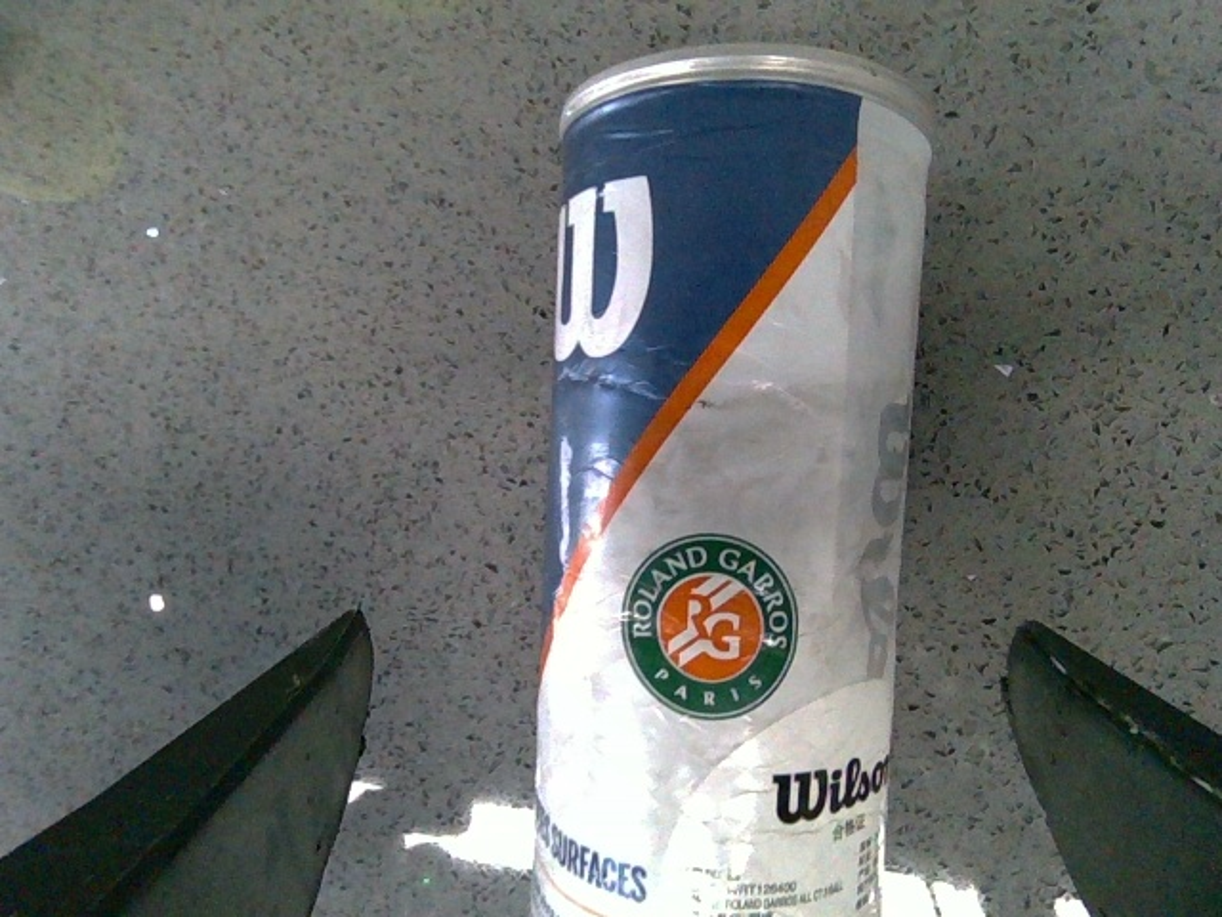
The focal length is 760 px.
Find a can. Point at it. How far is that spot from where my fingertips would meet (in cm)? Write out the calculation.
Where the fingertips would meet: pixel (671, 638), depth ≈ 10.0 cm
Can: pixel (739, 234), depth ≈ 12.0 cm
Forward = object depth − fingertip depth = 12.0 − 10.0 = 2.0 cm
Right of the fingertips ≈ 1.2 cm
Down from the fingertips ≈ -6.0 cm
Straight-line distance = √(forward² + right² + down²) = √(2.0² + 1.2² + (-6.0)²) = 6.4 cm
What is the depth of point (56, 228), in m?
0.282
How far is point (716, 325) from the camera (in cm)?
12.2
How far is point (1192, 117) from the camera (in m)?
0.163
